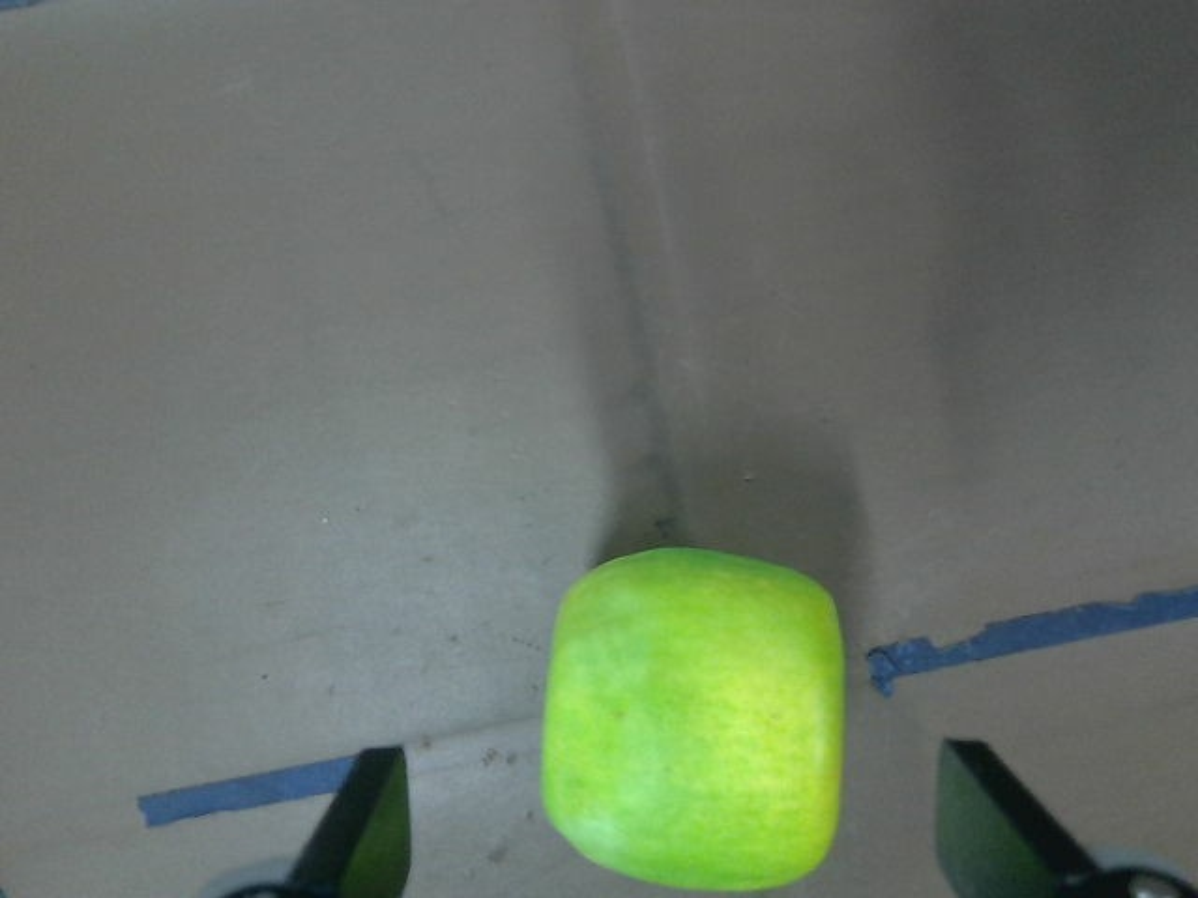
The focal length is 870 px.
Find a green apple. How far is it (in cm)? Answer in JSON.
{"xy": [693, 749], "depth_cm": 17.8}
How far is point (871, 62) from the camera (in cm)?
23.0
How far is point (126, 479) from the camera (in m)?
0.252
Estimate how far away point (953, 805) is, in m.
0.138
